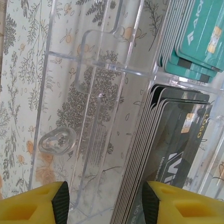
Would the small knob at (57, 141) remain out ahead of the end effector after it moves 10 inches forward?
Answer:
no
If the gripper were to line up with the small knob at (57, 141), would it shift left or right?
Answer:
left
